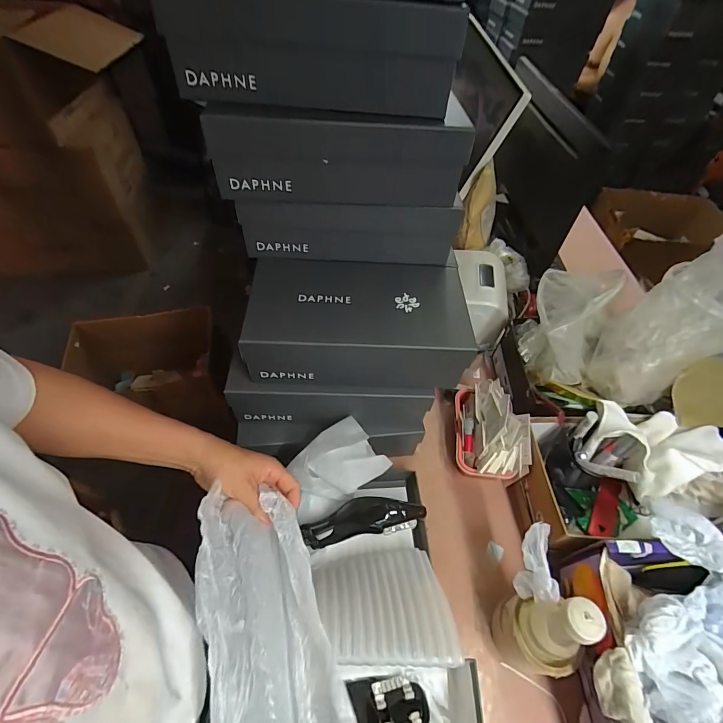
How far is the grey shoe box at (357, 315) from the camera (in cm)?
55.1
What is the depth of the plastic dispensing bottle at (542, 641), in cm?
45.8
